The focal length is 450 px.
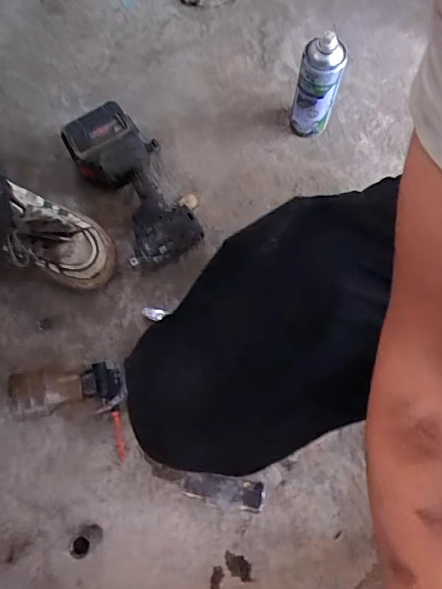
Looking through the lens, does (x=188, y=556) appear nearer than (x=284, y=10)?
Yes

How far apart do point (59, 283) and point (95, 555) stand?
0.41m

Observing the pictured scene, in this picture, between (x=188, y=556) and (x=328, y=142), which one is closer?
(x=188, y=556)

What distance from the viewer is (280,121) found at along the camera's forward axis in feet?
2.76

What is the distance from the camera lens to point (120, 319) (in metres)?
0.73

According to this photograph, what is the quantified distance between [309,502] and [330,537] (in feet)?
0.17

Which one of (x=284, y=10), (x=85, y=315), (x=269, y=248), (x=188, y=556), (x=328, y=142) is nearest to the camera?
(x=269, y=248)

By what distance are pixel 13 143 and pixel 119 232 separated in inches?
9.45

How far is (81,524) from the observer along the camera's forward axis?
64.5 centimetres

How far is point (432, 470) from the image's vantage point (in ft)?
0.69

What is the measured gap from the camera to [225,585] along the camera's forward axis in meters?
0.60

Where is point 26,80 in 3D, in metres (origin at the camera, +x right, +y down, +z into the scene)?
(-0.388, -0.428, 0.890)

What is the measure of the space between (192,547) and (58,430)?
26.1 cm

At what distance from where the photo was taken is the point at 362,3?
875 millimetres

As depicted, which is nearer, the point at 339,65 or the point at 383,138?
the point at 339,65

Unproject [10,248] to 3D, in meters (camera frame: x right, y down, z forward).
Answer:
(-0.309, -0.068, 0.656)

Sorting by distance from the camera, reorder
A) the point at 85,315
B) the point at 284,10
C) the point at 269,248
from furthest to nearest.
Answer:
the point at 284,10, the point at 85,315, the point at 269,248

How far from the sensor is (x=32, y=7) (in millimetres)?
941

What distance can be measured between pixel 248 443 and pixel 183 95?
2.249 ft

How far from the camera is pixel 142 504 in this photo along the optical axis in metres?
0.65

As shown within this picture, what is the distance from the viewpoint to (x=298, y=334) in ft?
1.20

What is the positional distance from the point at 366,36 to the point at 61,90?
0.59 meters

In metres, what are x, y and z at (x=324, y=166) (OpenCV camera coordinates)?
(0.184, -0.228, 0.793)
